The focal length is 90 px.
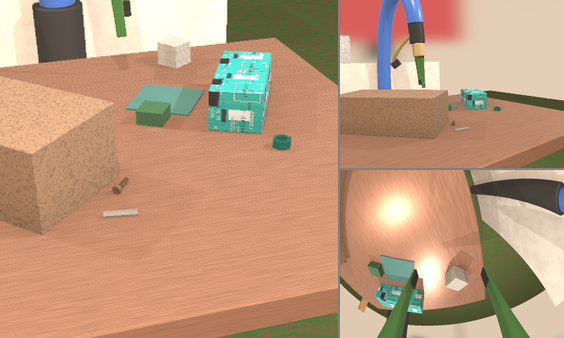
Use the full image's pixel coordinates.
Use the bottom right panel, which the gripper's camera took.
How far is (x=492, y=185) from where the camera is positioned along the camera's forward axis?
35.4 centimetres

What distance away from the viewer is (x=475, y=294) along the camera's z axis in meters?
0.28

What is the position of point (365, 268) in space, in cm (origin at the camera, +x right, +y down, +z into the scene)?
(-24.5, 4.0, 18.5)

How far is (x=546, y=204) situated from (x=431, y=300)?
0.44m

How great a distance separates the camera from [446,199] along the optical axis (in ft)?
0.39

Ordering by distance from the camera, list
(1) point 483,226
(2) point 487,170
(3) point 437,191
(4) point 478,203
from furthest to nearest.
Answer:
1. (1) point 483,226
2. (4) point 478,203
3. (2) point 487,170
4. (3) point 437,191

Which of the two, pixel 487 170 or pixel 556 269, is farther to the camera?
pixel 487 170

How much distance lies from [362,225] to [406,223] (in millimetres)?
104

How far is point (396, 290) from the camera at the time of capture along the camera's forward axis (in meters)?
0.22

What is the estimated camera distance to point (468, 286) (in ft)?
0.80

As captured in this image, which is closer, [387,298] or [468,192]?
[468,192]

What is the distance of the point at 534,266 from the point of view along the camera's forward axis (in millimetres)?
307

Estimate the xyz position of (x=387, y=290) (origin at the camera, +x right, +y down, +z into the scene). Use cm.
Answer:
(-18.2, 10.4, 21.0)

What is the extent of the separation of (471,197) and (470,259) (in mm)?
116

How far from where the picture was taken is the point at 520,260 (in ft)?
4.48

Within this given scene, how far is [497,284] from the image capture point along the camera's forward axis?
1.71 m

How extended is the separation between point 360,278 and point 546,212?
656mm
